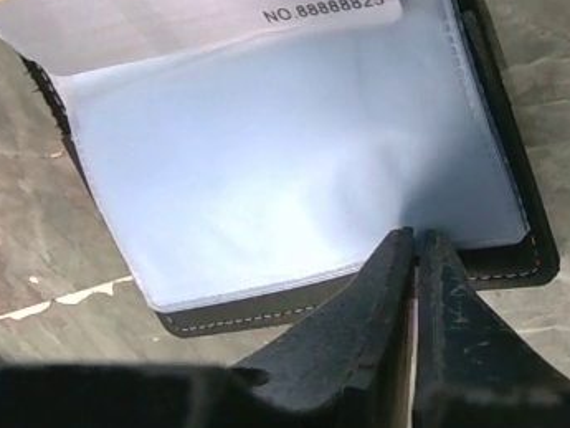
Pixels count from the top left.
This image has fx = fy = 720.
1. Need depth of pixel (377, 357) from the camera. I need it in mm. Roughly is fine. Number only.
84
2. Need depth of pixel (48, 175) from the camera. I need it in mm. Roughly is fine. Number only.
197
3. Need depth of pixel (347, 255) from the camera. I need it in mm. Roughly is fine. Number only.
156
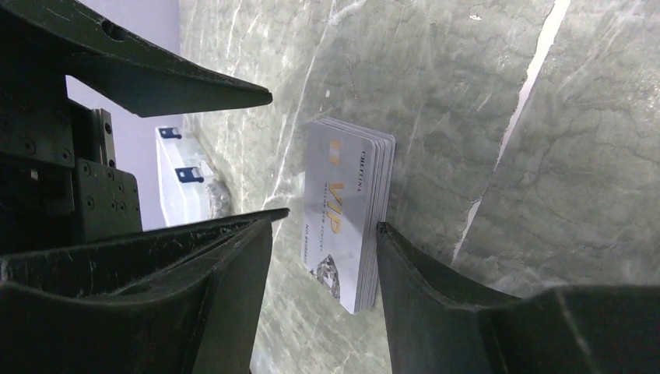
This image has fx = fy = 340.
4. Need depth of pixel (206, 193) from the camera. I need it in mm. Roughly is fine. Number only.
345
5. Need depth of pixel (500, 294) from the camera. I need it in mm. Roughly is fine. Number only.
79
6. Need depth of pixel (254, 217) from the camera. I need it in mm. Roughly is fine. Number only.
166
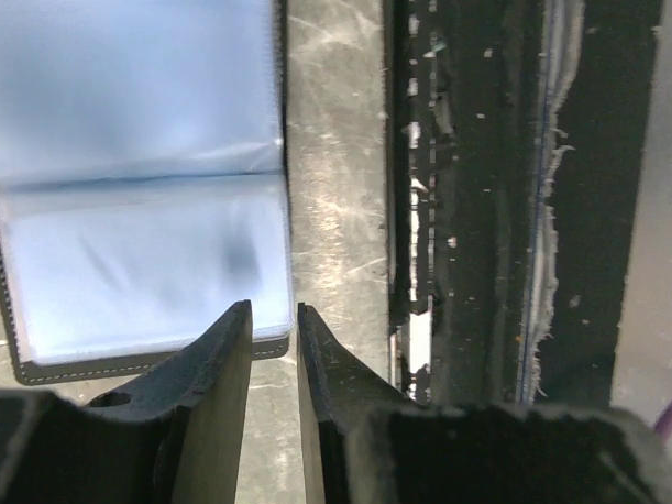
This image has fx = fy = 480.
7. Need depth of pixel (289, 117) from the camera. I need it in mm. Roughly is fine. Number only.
177
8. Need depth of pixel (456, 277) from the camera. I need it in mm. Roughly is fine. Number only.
220
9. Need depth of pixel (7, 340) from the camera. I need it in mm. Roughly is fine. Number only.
163
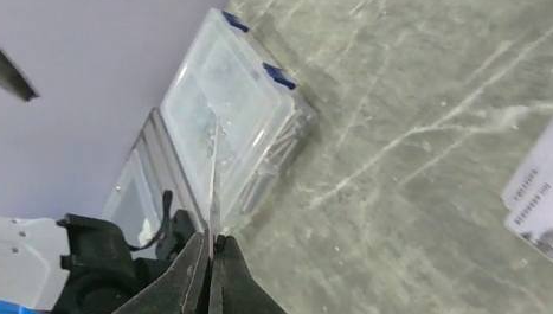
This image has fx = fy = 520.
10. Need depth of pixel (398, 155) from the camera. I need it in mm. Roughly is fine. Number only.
359
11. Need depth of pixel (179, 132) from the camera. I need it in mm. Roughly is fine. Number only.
535
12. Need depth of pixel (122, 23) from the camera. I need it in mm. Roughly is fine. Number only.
620
